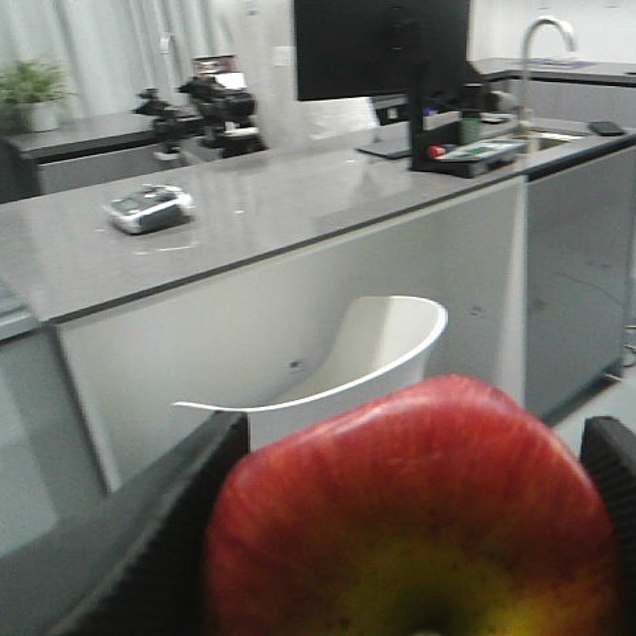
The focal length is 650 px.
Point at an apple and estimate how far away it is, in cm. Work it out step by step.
Location: (414, 509)
Opposite edges: (215, 505), (602, 505)
Size in pixels = 602 - 215 = 387 px
Real size: about 5.7 cm
Depth = focal length * real size / size in pixels = 650 * 5.7 / 387 = 9.6 cm
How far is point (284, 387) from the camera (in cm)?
164.7
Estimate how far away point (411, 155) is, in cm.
177.7
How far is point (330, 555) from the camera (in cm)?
9.1
